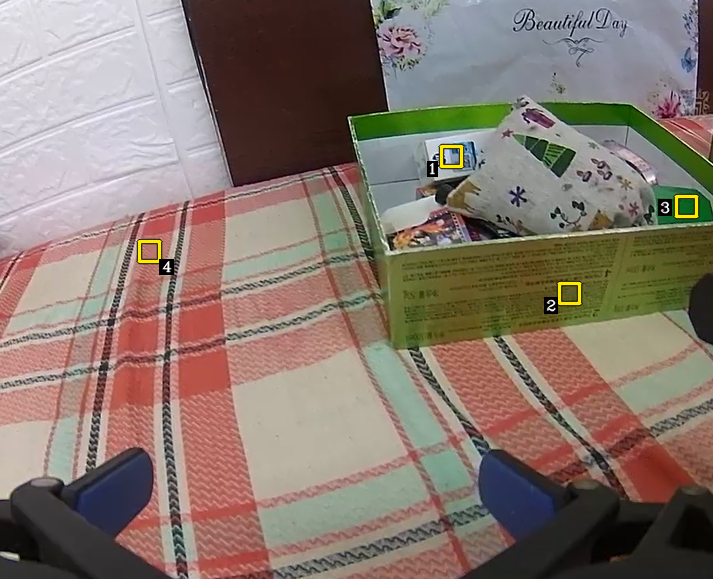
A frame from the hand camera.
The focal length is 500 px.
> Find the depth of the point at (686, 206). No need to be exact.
The point at (686, 206) lies at roughly 28 cm from the camera.
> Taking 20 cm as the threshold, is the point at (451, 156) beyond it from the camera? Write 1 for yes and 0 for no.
1
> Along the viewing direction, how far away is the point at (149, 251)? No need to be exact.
The depth of the point at (149, 251) is 40 cm.
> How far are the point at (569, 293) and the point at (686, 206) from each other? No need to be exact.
The Euclidean distance from the point at (569, 293) to the point at (686, 206) measures 12 cm.
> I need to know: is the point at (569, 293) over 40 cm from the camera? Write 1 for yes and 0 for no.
0
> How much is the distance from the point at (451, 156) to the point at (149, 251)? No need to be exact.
Measured in 3D, the distance from the point at (451, 156) to the point at (149, 251) is 26 cm.
